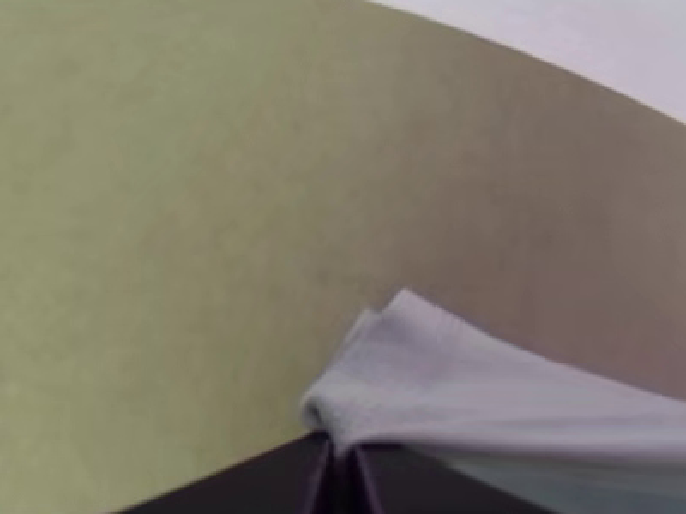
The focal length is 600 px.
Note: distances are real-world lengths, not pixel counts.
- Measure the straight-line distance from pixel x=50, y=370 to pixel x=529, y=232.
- about 6.8 inches
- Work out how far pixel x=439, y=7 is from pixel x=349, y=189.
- about 4.9 inches
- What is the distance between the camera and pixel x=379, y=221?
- about 8.0 inches
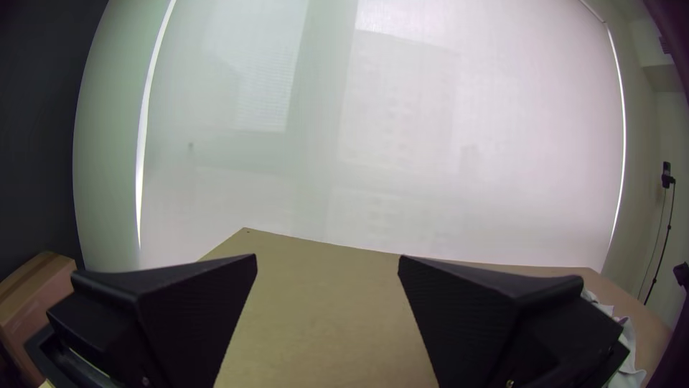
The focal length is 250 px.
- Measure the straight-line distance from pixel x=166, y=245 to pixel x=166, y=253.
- about 1.2 inches
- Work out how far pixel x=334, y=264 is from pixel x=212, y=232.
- about 14.2 inches
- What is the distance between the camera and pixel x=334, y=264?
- about 18.5 inches
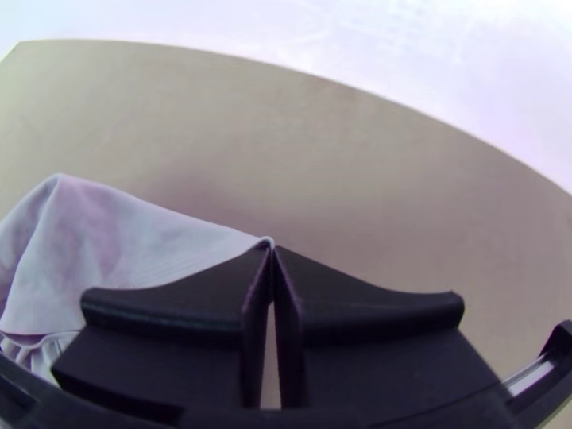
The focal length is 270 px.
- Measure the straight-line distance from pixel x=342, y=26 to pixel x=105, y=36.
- about 11.3 inches
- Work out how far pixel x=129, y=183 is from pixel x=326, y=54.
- about 7.5 inches
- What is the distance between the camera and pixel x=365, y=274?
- about 6.0 inches
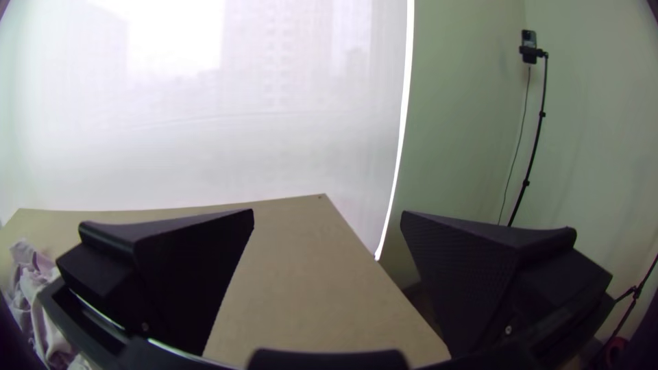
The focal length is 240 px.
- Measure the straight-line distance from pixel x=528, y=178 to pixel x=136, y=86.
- about 55.8 inches
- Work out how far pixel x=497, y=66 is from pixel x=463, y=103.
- about 12.5 inches
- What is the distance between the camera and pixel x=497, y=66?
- about 31.5 inches
